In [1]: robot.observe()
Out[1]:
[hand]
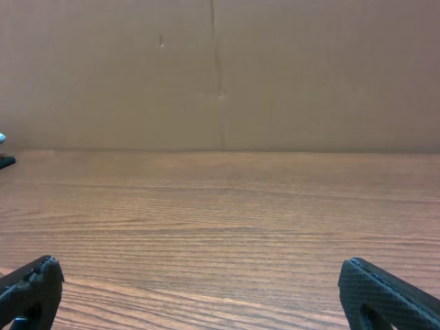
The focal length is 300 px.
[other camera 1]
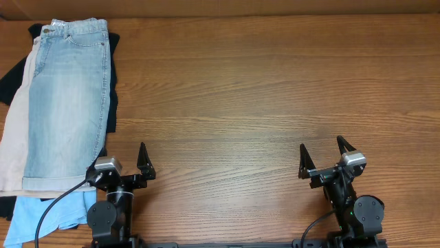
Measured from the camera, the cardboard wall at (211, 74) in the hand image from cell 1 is fifty-seven centimetres away.
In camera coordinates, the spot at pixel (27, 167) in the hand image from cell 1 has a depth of sixty-four centimetres.
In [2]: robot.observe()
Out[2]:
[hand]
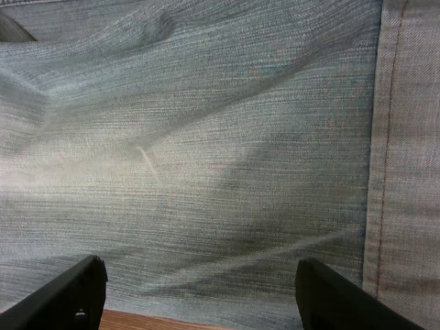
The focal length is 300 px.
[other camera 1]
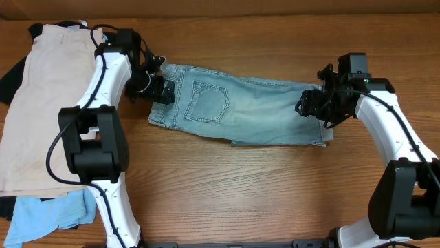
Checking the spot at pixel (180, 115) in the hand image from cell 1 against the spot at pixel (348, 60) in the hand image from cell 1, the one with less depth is the spot at pixel (348, 60) in the hand image from cell 1.
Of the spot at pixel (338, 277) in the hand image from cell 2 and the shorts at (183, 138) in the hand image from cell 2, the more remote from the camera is the shorts at (183, 138) in the hand image from cell 2.
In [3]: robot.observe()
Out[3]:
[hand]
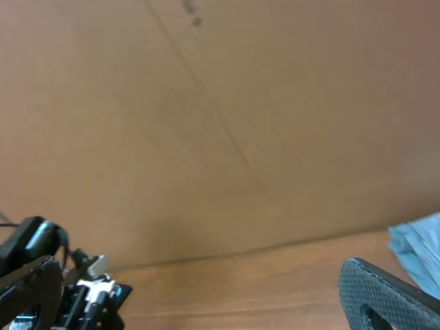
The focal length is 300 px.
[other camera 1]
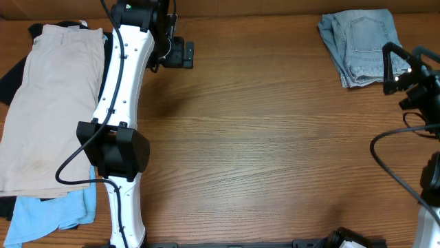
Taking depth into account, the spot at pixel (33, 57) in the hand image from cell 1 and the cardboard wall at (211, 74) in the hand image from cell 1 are thirty-nine centimetres apart.
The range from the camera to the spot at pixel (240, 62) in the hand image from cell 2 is seventeen centimetres.
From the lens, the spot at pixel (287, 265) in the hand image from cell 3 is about sixty-seven centimetres away.
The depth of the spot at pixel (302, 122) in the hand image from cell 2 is sixteen centimetres.
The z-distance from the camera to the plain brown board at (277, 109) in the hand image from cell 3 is fifty centimetres.
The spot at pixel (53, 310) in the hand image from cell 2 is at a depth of six centimetres.
